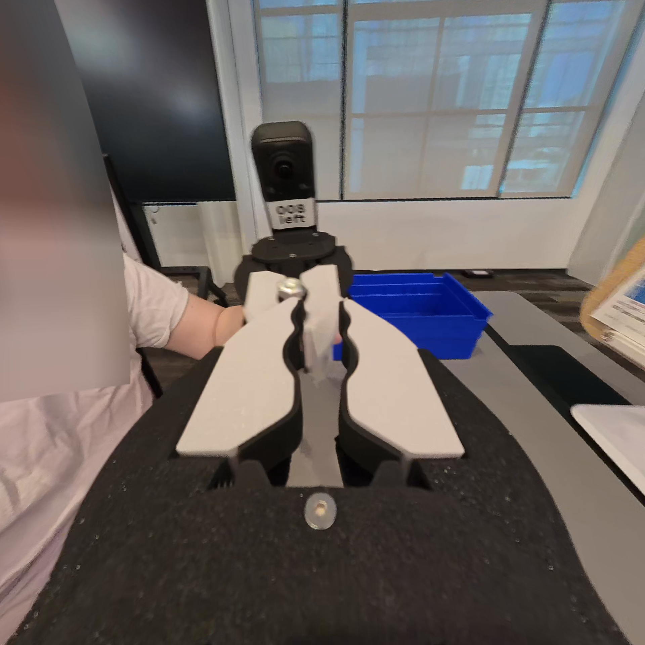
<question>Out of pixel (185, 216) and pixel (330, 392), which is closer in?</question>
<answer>Pixel (330, 392)</answer>
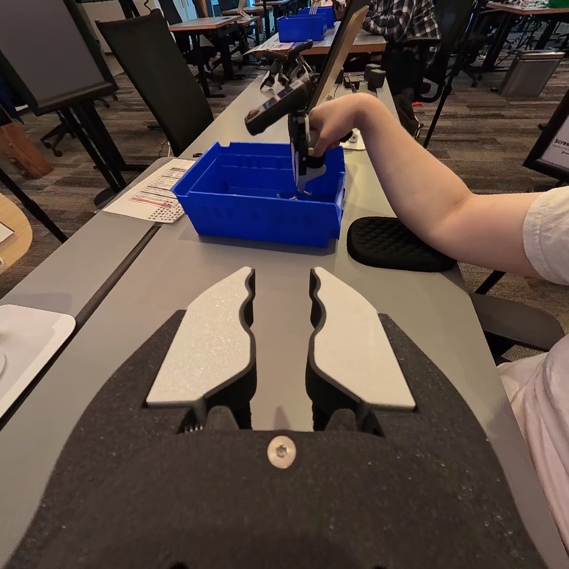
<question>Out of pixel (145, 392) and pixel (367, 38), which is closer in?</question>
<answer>Pixel (145, 392)</answer>
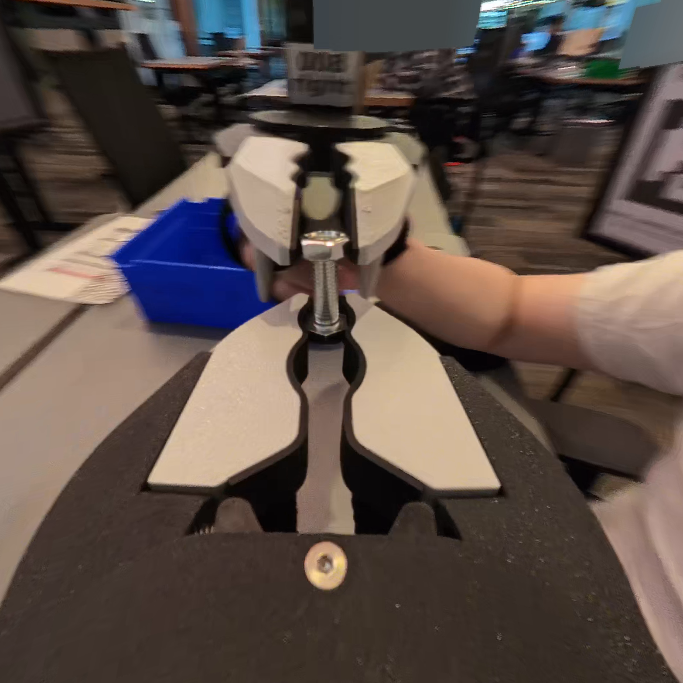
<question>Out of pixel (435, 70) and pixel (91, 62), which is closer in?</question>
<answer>Pixel (91, 62)</answer>
